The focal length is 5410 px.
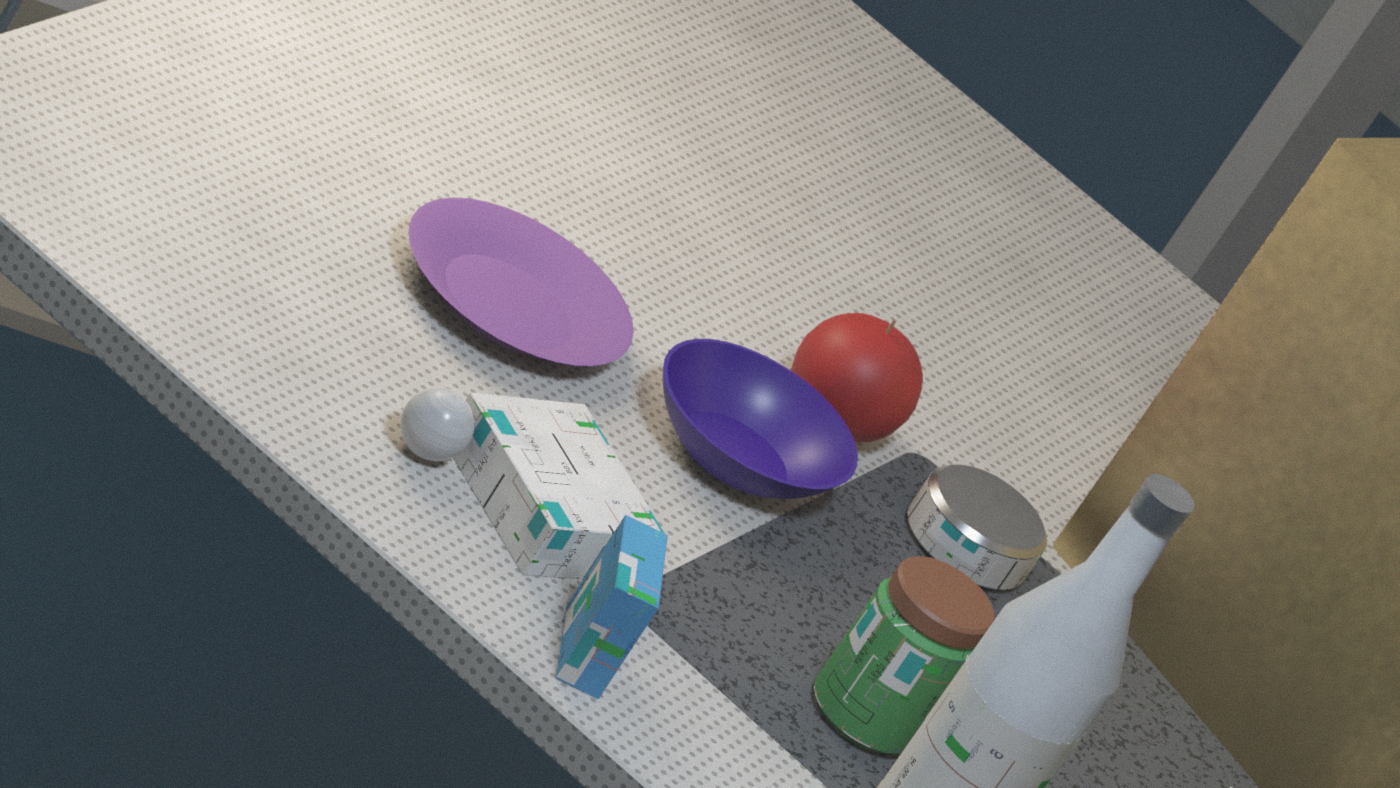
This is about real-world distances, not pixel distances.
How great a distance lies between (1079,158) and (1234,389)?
7.895 feet

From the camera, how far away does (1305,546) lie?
3.292 metres

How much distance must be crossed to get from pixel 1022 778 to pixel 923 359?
24.80 inches

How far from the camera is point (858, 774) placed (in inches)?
122.29

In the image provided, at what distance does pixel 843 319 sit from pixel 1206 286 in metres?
1.779

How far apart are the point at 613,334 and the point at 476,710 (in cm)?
108.3

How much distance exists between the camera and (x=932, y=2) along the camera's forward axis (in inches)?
229.72

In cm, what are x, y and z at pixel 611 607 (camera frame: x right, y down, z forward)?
(-4.9, 11.8, 299.9)

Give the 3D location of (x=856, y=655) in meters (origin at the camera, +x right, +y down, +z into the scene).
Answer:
(0.090, 0.150, 3.110)

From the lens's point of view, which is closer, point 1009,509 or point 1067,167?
point 1009,509

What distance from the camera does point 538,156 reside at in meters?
3.486

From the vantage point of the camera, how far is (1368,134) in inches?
241.99

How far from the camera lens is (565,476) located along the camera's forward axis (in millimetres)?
3124

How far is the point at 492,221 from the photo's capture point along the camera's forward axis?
3.357 meters

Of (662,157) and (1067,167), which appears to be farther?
(1067,167)

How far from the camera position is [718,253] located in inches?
138.04

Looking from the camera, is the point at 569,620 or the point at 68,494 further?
the point at 68,494
